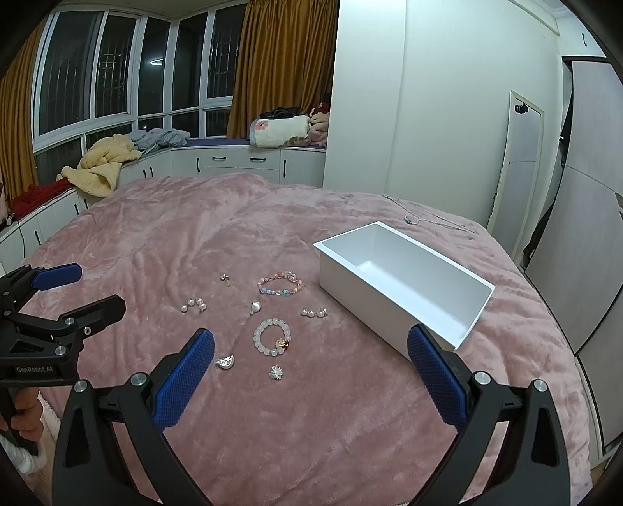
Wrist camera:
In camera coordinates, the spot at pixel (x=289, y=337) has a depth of 35.6 cm.
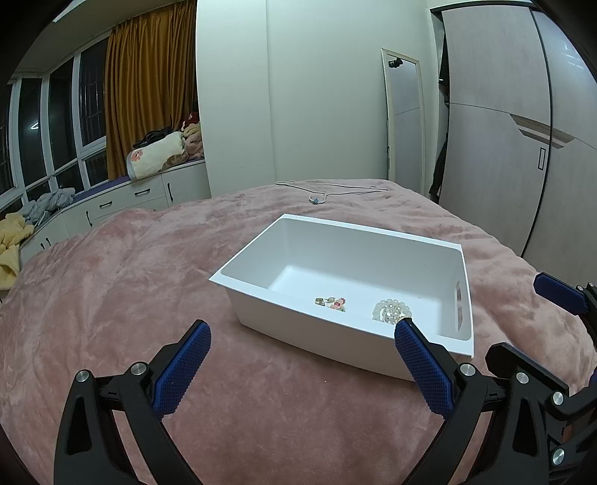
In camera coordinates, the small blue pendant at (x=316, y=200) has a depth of 60.8 cm.
